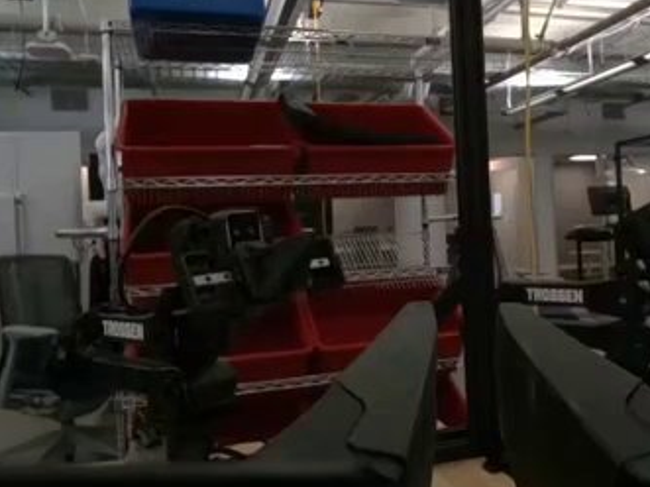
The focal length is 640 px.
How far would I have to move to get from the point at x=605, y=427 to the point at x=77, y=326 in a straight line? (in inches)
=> roughly 37.6 in
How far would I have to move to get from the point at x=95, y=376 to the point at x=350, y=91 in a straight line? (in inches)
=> roughly 169.2 in
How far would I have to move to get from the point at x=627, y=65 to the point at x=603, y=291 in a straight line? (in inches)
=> roughly 184.1 in
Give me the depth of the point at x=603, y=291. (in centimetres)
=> Roughly 86.9 cm.
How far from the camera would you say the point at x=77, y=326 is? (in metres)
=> 0.939 m or so.
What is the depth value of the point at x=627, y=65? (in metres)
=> The point at x=627, y=65 sits about 4.802 m away.
